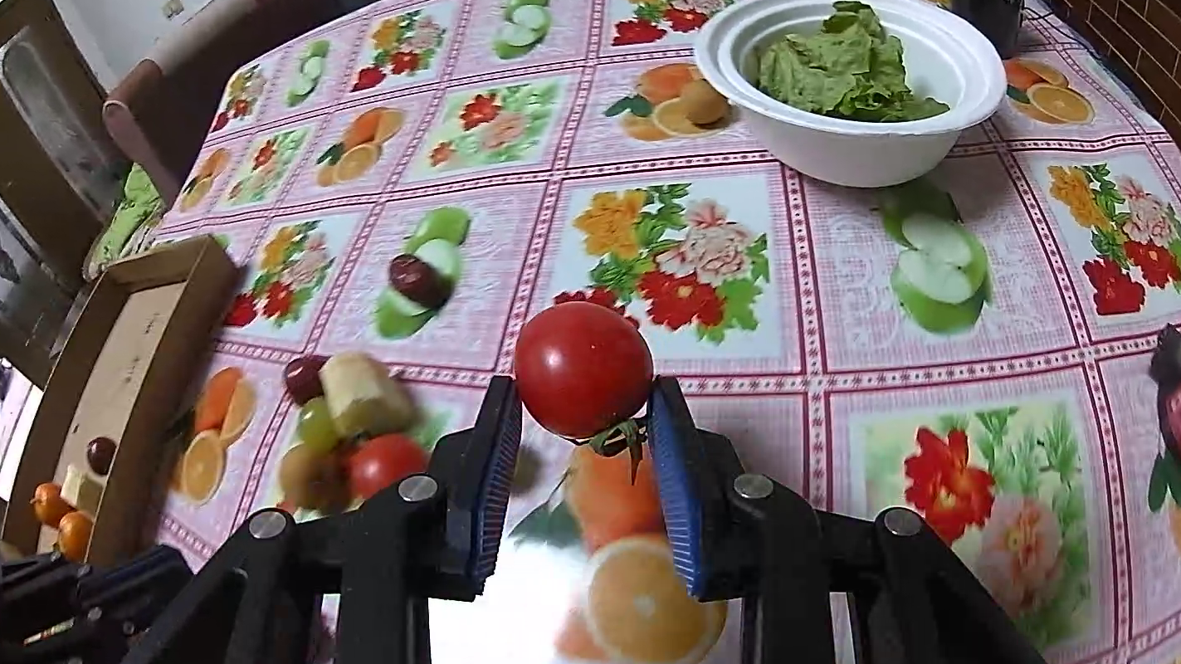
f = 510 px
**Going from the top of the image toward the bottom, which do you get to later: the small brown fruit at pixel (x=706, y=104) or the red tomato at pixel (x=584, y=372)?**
the red tomato

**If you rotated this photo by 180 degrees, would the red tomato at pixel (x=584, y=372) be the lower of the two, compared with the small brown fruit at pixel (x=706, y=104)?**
no

